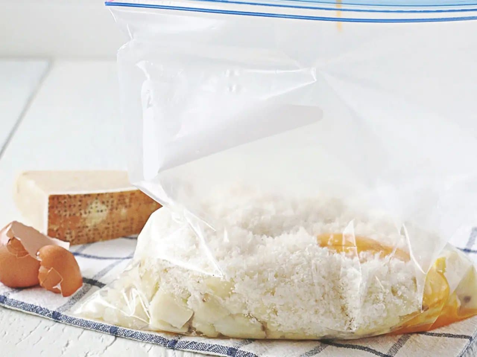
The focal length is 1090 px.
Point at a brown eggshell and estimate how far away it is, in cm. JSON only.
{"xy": [59, 270], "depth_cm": 86.7}
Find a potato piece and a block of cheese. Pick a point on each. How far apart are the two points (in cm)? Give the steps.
Potato piece: at (168, 311), depth ~ 80.7 cm
Block of cheese: at (82, 203), depth ~ 95.1 cm
Difference across the image ~ 11.4 cm
Depth difference = 95.1 - 80.7 = 14.4 cm
Straight-line distance = sqrt(difference across the image**2 + depth difference**2) = sqrt(11.4**2 + 14.4**2) = 18.4 cm
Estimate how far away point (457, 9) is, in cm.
78.6
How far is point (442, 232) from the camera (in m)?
0.805
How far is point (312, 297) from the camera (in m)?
0.793
